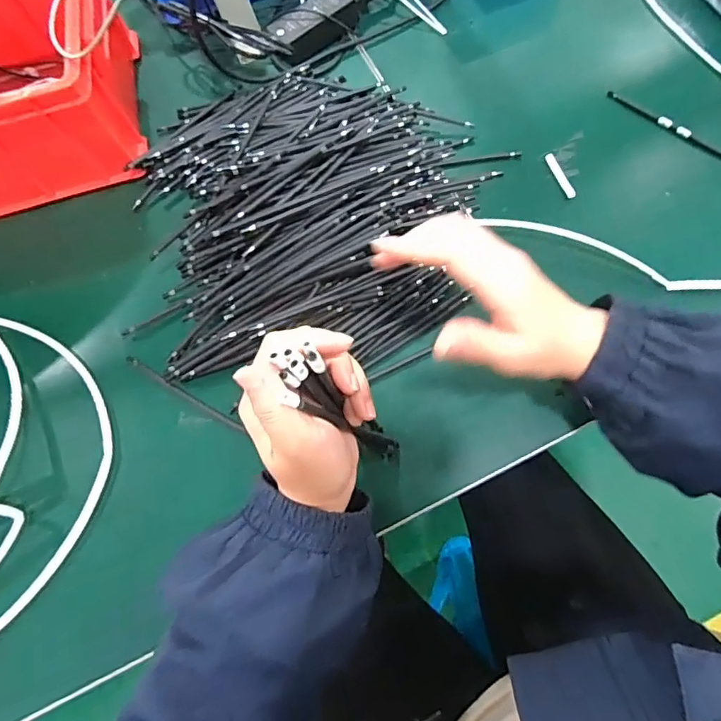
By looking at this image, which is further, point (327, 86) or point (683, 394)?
point (327, 86)

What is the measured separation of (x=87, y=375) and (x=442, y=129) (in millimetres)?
415

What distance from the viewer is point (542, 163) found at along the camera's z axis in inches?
18.80

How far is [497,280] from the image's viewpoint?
278 mm

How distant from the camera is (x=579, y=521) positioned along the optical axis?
0.575 meters

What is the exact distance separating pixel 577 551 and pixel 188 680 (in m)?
0.409

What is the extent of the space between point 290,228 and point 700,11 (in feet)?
1.837

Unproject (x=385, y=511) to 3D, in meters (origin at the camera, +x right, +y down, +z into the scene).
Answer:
(0.022, 0.109, 0.390)

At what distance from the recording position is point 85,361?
47.9 centimetres

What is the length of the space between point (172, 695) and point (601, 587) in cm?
40.5

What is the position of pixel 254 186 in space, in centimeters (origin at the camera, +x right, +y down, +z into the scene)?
(-8.7, -14.9, 42.1)

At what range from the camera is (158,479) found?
1.441ft

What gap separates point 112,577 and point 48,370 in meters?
0.188

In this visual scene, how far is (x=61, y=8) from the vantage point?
18.63 inches

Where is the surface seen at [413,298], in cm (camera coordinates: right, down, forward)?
(4.8, -5.5, 42.3)

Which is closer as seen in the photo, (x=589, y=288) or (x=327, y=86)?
(x=589, y=288)

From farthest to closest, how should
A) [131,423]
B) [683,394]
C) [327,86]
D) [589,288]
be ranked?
[327,86], [131,423], [589,288], [683,394]

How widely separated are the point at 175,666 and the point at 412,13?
0.668 metres

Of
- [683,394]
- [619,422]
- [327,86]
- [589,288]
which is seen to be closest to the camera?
[683,394]

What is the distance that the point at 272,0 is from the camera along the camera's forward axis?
619 millimetres

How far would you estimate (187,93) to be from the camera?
59.6cm

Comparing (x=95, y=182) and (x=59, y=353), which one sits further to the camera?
(x=95, y=182)

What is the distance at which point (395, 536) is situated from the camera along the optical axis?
1.063m
